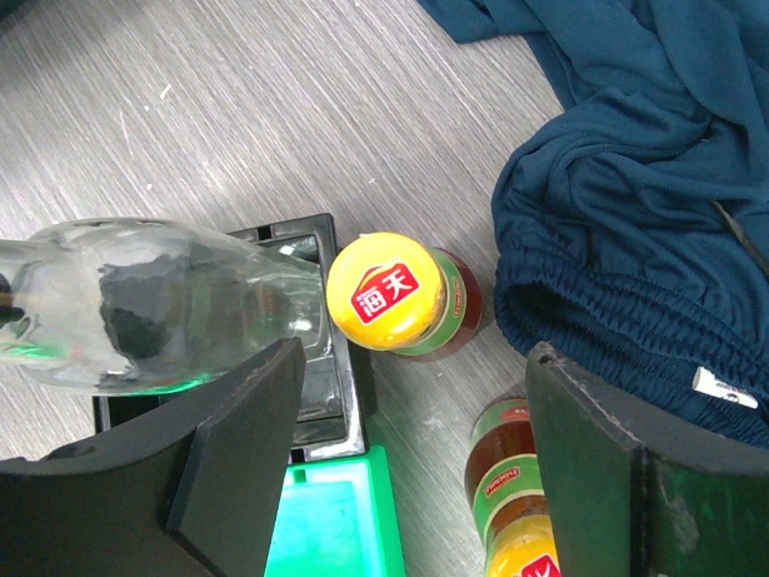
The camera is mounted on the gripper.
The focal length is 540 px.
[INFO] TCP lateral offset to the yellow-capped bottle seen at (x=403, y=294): left by 0.2 cm
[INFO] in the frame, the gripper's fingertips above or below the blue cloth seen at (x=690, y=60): below
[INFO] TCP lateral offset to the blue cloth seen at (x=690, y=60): right by 14.7 cm
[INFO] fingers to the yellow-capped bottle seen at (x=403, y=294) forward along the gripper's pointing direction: 1.1 cm
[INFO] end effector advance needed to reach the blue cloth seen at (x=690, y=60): 19.2 cm
